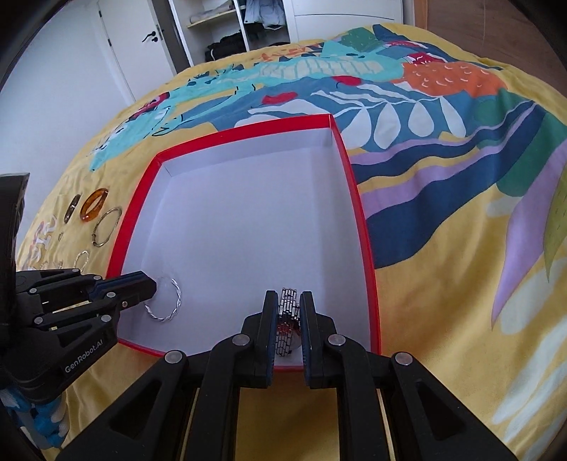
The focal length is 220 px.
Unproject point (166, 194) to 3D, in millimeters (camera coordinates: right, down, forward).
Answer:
(-143, -55, 224)

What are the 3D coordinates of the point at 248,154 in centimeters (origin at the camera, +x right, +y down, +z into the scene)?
(-4.3, -9.4, 22.1)

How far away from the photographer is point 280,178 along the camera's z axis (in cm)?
20.2

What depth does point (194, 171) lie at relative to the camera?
23.3 cm

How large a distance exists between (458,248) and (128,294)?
0.788ft

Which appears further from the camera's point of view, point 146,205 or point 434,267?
point 146,205

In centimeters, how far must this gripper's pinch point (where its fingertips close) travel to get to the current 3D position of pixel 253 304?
3.0

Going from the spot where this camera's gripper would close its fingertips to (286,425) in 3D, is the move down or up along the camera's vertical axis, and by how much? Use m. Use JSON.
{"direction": "down", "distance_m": 0.072}

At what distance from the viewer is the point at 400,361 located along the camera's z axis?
0.204 ft

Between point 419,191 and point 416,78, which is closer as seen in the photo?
point 419,191

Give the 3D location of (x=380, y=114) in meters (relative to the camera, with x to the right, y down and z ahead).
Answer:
(0.120, -0.167, 0.234)

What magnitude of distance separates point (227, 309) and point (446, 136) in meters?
0.293

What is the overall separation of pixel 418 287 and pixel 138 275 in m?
0.206

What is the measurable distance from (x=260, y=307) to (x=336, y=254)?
0.064m

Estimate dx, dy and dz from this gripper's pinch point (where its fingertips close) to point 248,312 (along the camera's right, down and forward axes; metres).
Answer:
(-0.028, 0.011, 0.013)

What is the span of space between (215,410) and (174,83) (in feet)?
3.594

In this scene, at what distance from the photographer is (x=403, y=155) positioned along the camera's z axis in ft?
0.604

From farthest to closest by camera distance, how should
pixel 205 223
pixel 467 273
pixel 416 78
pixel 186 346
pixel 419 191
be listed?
pixel 416 78 > pixel 205 223 > pixel 419 191 > pixel 186 346 > pixel 467 273

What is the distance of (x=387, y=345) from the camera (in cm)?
11.1

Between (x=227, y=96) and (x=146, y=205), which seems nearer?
(x=146, y=205)

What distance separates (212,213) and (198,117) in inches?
10.41

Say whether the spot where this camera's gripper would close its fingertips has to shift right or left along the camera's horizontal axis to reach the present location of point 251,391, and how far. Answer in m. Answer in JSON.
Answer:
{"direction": "left", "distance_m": 0.024}

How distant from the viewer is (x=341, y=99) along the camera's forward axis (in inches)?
10.50

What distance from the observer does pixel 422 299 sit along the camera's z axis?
0.119 metres

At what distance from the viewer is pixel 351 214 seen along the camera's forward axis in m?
0.156

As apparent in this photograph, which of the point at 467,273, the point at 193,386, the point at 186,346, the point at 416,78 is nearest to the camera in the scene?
the point at 193,386

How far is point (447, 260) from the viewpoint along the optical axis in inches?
4.81
